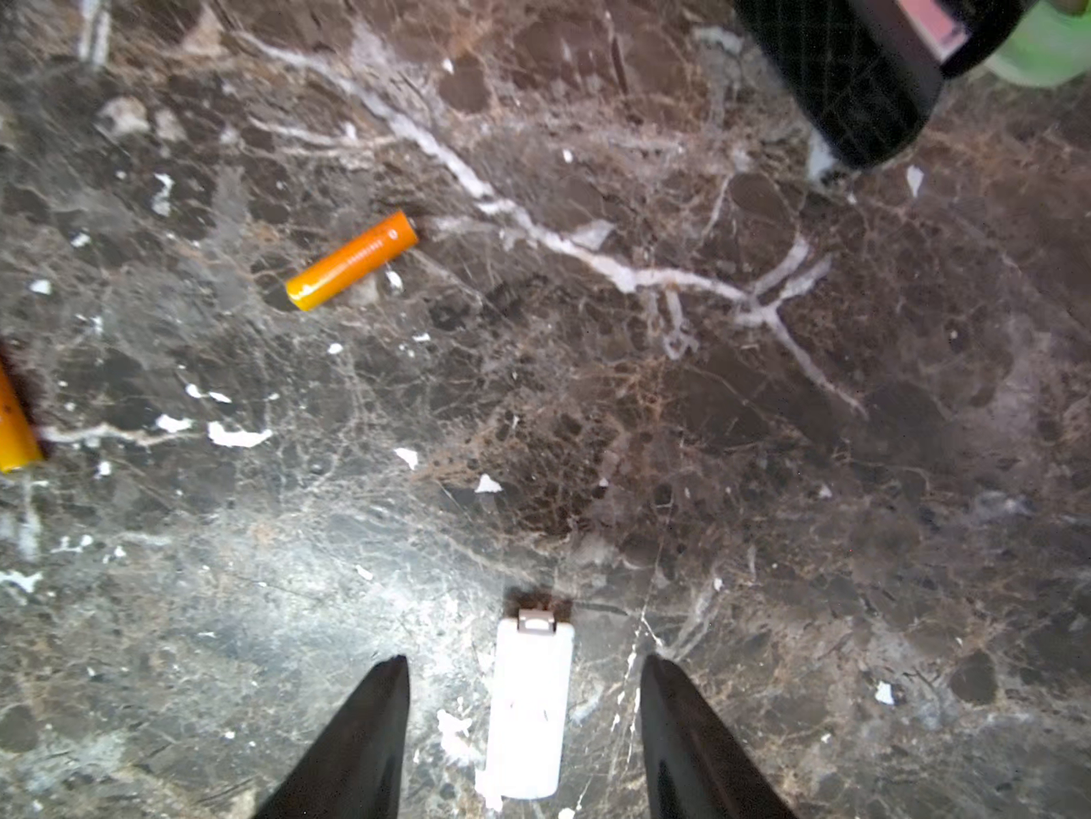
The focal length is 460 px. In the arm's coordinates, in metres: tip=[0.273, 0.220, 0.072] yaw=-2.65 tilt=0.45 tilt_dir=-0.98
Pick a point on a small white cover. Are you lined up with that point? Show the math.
Small white cover: pixel (528, 708)
Going straight down, the gripper lands at: (524, 579)
Error right in the picture ≈ 0.001 m
Error up in the picture ≈ -0.039 m
Picture right, in the arm's axes = (cos(yaw), sin(yaw)) = (cos(-2.65), sin(-2.65)) = (-0.882, -0.472)
Picture up, in the arm's axes = (-sin(yaw), cos(yaw)) = (0.472, -0.882)
Move = error right * picture right + error up * picture up = 0.001 * (-0.882, -0.472) + (-0.039) * (0.472, -0.882) = (-0.019, 0.034) m
Target = tip + move = (0.273, 0.220) + (-0.019, 0.034) = (0.254, 0.254) m
Length of the move = sqrt((-0.019)^2 + 0.034^2) = 0.039 m
Lined up (within 0.02 m)? 0.039 >= 0.02, so no
